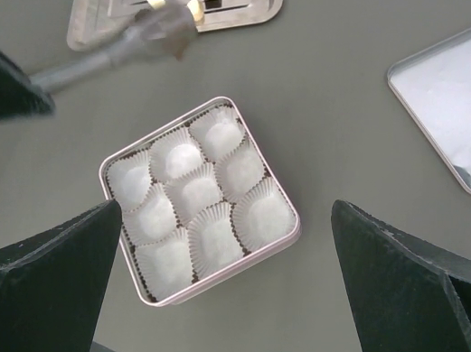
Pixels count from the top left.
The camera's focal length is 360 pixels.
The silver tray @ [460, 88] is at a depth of 0.417 m.
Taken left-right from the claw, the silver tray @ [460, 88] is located 0.274 m to the right.
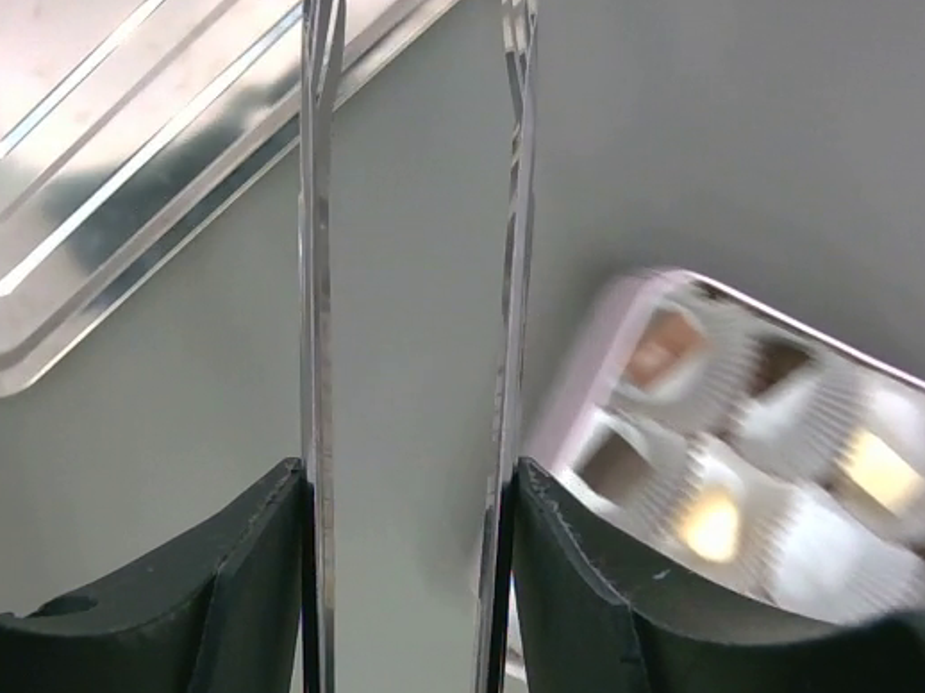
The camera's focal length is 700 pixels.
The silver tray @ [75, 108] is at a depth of 0.310 m.
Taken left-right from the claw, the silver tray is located 0.150 m to the left.
